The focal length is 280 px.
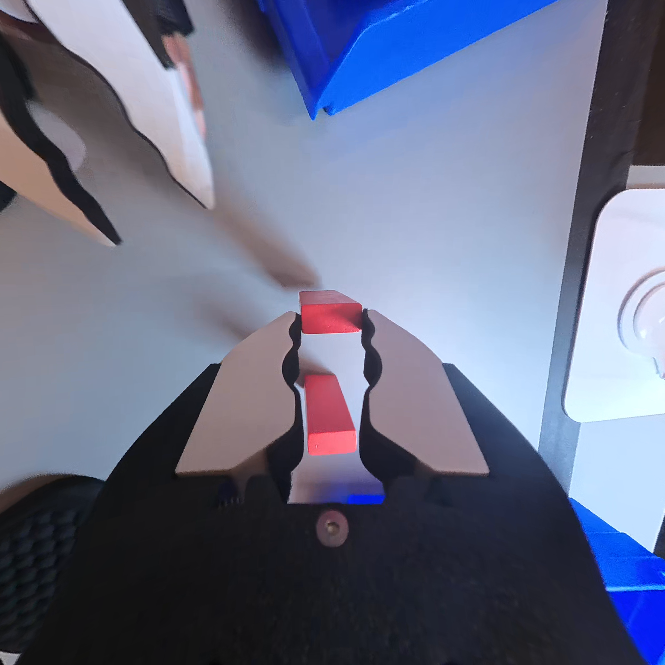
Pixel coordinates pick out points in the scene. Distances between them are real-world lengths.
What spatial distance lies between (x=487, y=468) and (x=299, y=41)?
0.215m

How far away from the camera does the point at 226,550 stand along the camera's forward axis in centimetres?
4.7

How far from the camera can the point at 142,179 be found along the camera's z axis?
19.9 centimetres

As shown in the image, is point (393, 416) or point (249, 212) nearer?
point (393, 416)

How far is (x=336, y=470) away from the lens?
0.277 m

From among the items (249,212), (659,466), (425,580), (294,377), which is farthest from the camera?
(659,466)

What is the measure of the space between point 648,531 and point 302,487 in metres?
0.452

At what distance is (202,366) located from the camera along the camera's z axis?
0.236 meters

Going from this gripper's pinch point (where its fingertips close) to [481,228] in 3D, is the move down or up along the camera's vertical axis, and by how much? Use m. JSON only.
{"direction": "up", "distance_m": 0.081}

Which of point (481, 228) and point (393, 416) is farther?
point (481, 228)

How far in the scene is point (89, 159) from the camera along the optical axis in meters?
0.193

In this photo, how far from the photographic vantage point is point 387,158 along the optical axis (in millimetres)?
217

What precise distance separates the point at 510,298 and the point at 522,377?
0.084 m

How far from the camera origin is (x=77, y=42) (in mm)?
99

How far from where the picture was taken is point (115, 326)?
8.66 inches

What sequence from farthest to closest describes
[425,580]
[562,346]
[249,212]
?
[562,346]
[249,212]
[425,580]

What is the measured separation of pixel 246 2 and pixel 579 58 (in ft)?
0.822

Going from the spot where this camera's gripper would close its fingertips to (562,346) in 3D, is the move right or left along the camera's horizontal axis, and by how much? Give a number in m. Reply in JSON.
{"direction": "right", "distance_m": 0.228}

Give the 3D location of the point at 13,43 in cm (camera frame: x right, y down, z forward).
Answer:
(-19.9, -18.0, 17.4)

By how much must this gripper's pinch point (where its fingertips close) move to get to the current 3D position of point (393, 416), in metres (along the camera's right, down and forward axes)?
(0.017, 0.031, -0.069)

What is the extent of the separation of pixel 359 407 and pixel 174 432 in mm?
209

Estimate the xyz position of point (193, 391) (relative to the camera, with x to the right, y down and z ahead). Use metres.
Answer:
(-0.042, 0.018, 0.083)

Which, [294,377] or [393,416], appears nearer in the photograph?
[393,416]

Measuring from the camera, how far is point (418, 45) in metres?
0.154

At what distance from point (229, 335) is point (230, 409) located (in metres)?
0.167

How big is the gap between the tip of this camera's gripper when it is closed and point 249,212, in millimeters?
125

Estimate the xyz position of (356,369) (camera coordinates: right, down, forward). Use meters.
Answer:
(0.022, 0.034, 0.255)
